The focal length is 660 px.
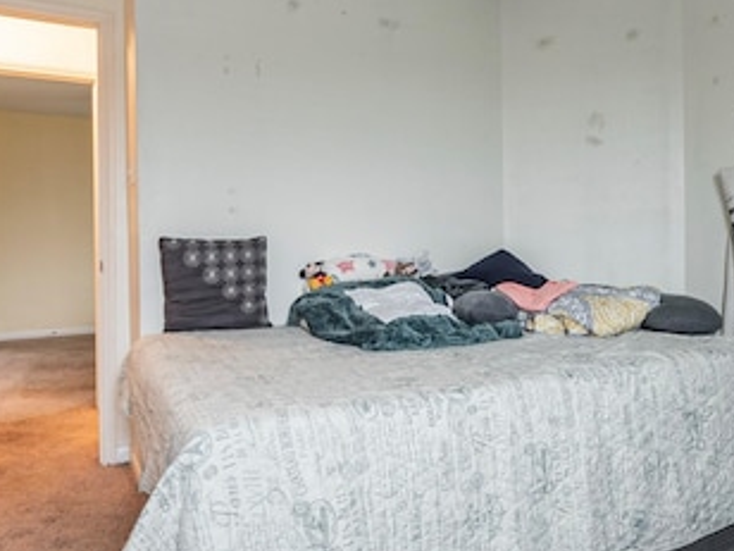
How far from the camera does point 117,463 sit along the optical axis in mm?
3252

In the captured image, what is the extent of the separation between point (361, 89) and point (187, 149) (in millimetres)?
929

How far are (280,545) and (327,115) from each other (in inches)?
90.2

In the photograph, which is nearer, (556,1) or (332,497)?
(332,497)

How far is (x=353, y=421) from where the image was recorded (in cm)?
154

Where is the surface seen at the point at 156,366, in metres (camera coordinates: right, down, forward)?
(-0.64, 0.27, 2.17)

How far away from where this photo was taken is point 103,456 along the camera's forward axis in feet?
10.6

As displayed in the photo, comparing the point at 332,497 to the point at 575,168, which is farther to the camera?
the point at 575,168

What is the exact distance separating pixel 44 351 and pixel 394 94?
446 cm

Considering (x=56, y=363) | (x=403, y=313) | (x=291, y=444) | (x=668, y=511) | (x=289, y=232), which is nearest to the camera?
(x=291, y=444)

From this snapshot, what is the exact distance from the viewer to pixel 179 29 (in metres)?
2.96

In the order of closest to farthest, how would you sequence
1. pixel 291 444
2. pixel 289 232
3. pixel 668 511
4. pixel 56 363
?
1. pixel 291 444
2. pixel 668 511
3. pixel 289 232
4. pixel 56 363

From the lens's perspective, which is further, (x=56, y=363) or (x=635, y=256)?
(x=56, y=363)

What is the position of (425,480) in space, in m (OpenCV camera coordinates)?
(0.15, 0.48, 1.59)

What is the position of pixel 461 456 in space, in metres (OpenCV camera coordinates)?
(0.24, 0.44, 1.63)

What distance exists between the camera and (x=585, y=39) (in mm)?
3597

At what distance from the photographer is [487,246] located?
3792 mm

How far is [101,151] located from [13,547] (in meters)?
1.73

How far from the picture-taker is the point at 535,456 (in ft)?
5.63

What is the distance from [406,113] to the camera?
3504mm

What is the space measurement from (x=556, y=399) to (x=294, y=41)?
87.4 inches

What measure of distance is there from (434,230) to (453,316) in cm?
111

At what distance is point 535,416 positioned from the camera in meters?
1.72
